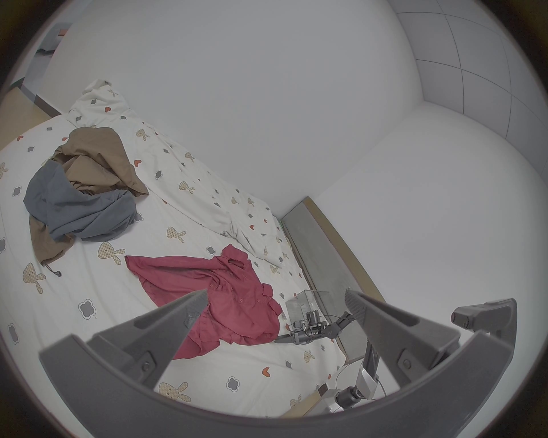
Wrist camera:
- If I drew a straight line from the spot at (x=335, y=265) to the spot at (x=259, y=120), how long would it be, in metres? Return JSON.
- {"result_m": 1.235}
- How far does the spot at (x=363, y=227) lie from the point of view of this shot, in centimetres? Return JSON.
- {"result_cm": 118.5}
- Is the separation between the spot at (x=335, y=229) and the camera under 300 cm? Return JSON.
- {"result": true}
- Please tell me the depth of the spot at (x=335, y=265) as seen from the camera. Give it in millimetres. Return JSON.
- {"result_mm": 1077}
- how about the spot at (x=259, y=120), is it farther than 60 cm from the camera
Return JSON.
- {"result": true}
